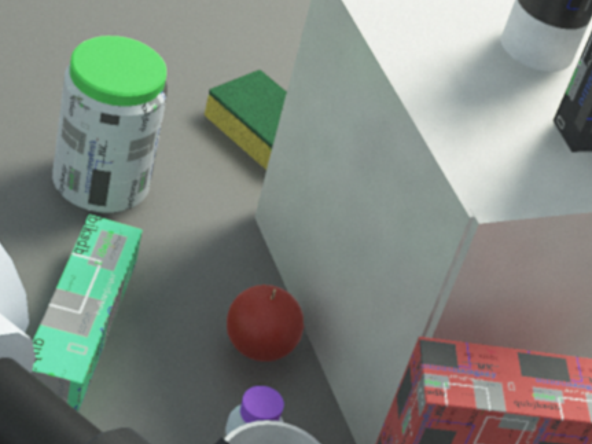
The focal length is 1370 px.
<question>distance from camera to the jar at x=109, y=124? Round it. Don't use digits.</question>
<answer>One hundred fifteen centimetres.</answer>
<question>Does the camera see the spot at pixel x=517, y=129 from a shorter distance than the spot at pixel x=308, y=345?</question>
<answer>Yep.</answer>
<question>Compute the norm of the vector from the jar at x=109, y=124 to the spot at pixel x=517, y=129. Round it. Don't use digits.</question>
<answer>Thirty-six centimetres.</answer>
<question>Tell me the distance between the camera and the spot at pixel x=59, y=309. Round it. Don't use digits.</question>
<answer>One hundred eight centimetres.</answer>
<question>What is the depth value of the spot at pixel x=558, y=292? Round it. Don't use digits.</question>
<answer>Ninety-eight centimetres.</answer>
